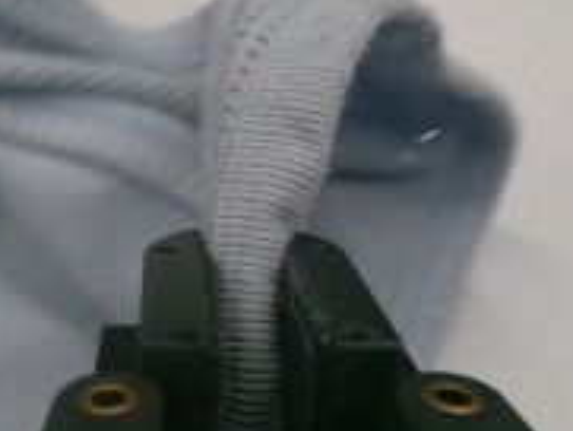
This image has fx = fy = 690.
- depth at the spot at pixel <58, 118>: 16.7 centimetres
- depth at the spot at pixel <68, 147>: 16.5 centimetres
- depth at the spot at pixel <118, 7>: 24.9 centimetres
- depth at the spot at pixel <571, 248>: 21.5 centimetres
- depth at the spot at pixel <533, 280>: 20.4 centimetres
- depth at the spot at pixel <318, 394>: 7.7 centimetres
